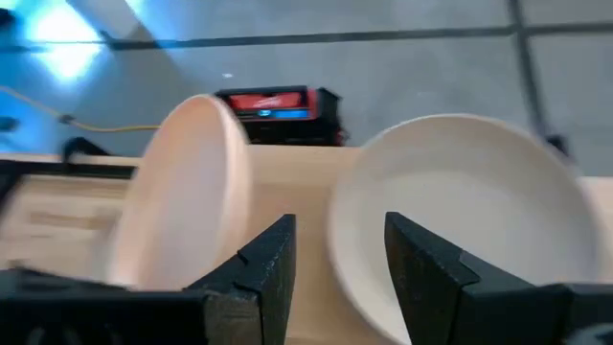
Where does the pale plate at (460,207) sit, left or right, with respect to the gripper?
right
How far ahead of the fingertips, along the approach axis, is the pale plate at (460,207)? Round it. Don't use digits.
six inches
